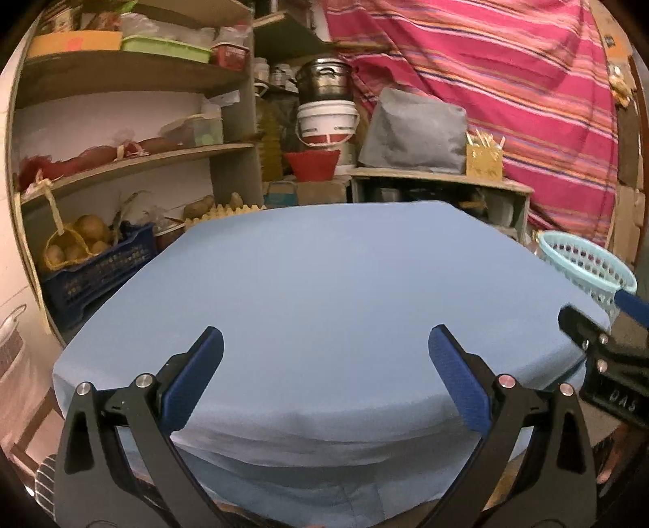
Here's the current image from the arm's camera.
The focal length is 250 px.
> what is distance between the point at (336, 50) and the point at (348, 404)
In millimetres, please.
1586 millimetres
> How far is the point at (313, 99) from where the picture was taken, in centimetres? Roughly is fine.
101 centimetres
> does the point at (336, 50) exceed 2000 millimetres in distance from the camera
No
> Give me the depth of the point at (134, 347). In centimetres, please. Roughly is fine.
20 centimetres
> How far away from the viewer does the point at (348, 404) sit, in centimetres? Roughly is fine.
16 centimetres
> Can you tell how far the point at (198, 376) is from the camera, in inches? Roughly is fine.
3 inches
